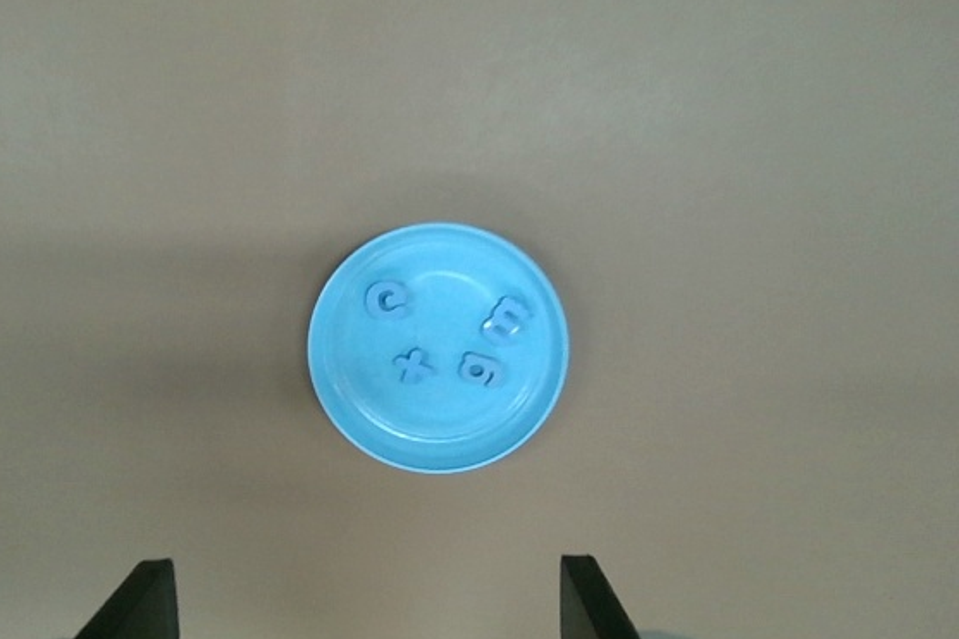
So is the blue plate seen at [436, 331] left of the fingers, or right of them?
Right.

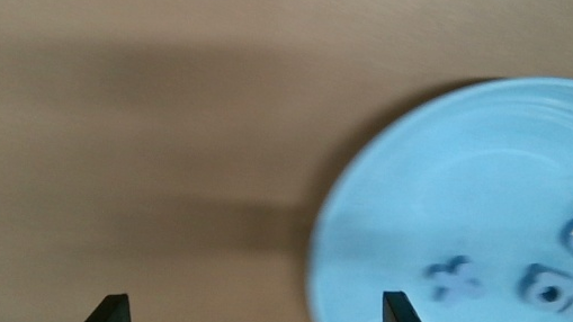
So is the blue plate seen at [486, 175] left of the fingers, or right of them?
Right.

